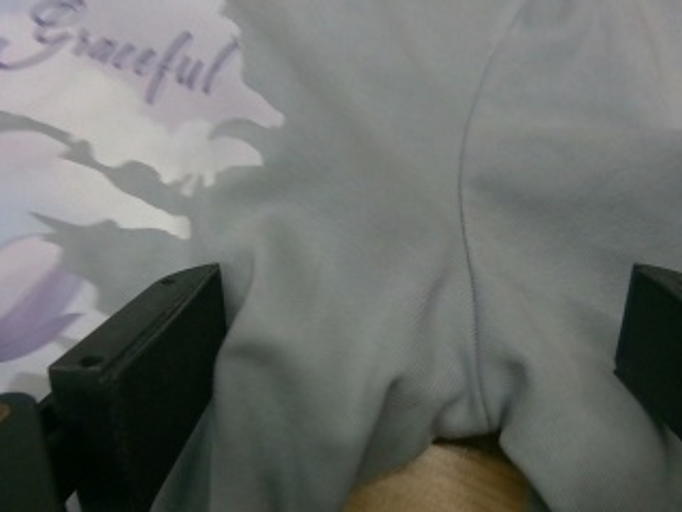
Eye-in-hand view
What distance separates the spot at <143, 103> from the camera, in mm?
133 millimetres
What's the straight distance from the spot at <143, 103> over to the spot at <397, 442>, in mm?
111 millimetres
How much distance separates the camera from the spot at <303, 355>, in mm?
80 millimetres
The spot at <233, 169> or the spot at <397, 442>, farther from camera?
the spot at <233, 169>
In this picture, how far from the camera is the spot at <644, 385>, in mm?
76 millimetres
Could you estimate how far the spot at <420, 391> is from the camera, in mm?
81 millimetres
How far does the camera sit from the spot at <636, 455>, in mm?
74 millimetres
